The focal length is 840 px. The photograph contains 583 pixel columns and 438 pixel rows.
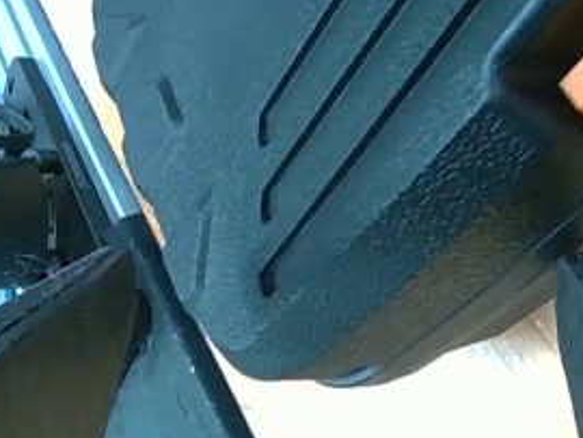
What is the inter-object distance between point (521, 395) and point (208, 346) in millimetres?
160

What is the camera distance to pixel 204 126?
173 mm

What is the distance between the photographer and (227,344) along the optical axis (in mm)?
168

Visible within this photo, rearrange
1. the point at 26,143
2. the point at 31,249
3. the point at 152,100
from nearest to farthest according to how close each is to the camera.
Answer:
1. the point at 152,100
2. the point at 31,249
3. the point at 26,143

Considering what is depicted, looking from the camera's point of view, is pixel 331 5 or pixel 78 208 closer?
pixel 331 5

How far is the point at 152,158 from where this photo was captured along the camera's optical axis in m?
0.193

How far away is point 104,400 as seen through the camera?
0.144 metres

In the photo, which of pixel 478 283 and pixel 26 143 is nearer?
pixel 478 283

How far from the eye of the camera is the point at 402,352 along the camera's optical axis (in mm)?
158

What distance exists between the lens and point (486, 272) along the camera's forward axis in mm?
135

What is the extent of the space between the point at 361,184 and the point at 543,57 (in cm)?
3.7

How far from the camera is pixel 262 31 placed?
0.154 metres

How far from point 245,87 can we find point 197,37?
2.2 cm

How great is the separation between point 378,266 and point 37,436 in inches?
2.15

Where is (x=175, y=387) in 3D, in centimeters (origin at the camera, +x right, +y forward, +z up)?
(-4.3, 33.1, -6.4)

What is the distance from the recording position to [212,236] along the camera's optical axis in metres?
0.171

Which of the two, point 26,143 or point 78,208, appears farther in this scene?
point 26,143

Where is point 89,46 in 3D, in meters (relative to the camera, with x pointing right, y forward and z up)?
(-0.094, 0.403, 0.082)

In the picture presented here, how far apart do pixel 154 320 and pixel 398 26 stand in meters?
0.245

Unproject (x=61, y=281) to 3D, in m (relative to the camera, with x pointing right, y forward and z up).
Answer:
(-0.034, 0.131, -0.009)

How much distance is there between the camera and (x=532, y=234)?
128mm

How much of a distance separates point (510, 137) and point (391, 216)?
0.080 ft

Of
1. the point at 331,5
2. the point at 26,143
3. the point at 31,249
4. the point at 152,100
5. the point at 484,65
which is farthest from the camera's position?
the point at 26,143
